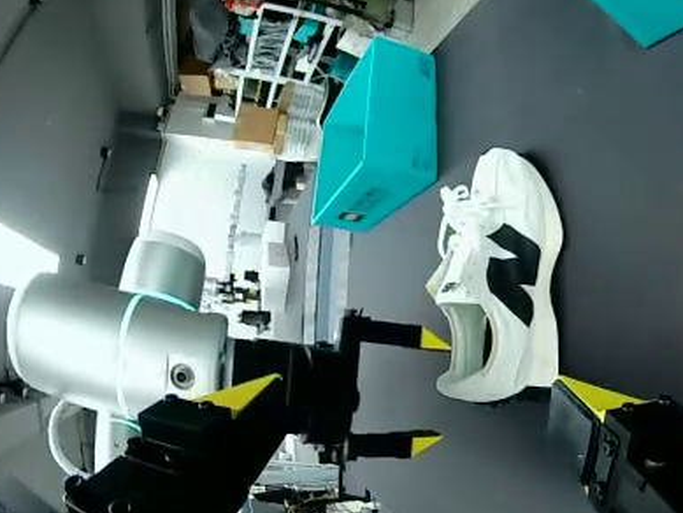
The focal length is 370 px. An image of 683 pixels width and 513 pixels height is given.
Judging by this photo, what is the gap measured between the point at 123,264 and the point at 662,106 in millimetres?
5285

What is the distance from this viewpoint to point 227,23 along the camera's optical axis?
2944mm

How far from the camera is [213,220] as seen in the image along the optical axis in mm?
4848

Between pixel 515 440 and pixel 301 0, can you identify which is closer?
pixel 515 440

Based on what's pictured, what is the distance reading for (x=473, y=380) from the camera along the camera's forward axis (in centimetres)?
31.9

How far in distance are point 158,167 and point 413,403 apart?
5.221 m

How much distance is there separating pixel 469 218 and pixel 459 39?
446mm

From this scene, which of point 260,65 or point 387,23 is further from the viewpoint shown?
point 260,65

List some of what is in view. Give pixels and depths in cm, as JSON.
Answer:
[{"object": "shoe", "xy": [497, 276], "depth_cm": 33.1}]

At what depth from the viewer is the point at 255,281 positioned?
4.227 meters

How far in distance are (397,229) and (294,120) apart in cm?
246.5

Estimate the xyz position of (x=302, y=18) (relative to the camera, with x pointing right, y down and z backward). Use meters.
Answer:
(-0.485, -2.260, -3.026)

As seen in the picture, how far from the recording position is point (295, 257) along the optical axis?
202.1cm

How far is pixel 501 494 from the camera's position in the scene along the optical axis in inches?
14.43

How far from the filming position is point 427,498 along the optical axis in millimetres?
528

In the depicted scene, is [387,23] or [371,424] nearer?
[371,424]

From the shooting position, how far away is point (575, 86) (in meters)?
0.326

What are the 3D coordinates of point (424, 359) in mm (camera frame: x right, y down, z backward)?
(135, 174, -595)
